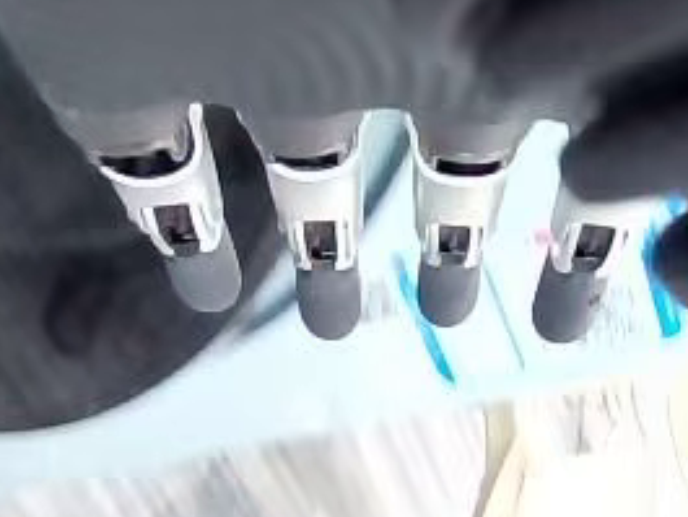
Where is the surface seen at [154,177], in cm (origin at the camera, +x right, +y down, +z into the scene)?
(-3.0, -1.2, 13.8)

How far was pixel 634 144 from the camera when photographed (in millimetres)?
68

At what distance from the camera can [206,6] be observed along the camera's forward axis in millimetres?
80

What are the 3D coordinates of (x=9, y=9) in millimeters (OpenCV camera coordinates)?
(-30, -22, 82)

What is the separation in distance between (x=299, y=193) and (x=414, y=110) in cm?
6.9

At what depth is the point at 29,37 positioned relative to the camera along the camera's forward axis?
3.38 inches

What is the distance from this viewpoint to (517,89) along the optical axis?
7.6 centimetres

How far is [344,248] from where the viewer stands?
0.550 ft

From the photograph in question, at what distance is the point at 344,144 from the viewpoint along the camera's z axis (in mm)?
150

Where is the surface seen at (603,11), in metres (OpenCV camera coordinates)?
(0.020, -0.019, 0.062)

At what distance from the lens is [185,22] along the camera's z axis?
0.271 feet

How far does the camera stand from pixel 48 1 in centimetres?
8.1

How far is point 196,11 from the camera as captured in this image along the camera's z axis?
0.081 m
